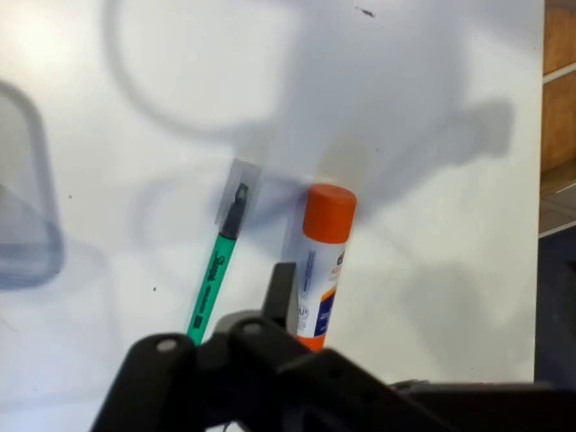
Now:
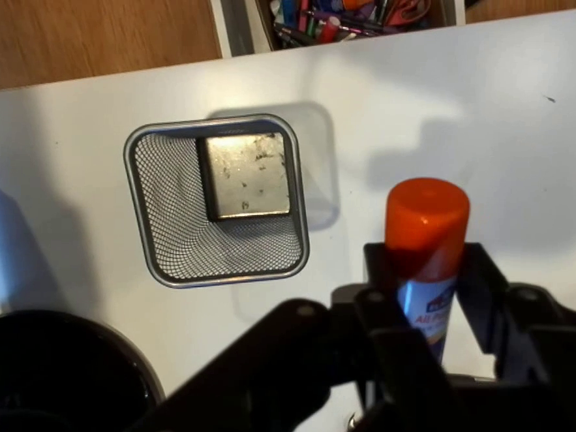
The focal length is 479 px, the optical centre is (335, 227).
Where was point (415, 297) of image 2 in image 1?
moved
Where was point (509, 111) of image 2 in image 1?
[311, 39]
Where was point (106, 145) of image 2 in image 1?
out of view
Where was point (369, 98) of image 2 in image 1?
[62, 33]
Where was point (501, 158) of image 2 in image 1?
[309, 112]
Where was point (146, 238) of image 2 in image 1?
out of view
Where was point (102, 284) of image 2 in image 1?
out of view
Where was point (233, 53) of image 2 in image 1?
out of view
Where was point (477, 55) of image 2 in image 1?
out of view
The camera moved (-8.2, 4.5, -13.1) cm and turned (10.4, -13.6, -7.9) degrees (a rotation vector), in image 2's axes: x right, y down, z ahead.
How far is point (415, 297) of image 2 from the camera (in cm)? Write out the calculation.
Match in image 1: it moved, so can't triangulate
Depth by eye ≈ 16.1 cm
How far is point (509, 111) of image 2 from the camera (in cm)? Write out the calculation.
Match in image 1: (311, 39)
Lens distortion: small
With the camera's turn undone = (311, 39) rotated by (-10.4, 13.6, 7.9) degrees = (444, 137)
Shift in x = 444 − 509 = -65 px
Pixels from centre = 444 − 335 = 109 px
Depth = (focal length × move right − pixels from centre × move ahead) ÷ shift = (479 × (-8.2) − 109 × (-13.1)) ÷ (-65) = (-3927.8 − (-1427.9)) ÷ (-65) = -2499.9 ÷ (-65) = 38.5 cm
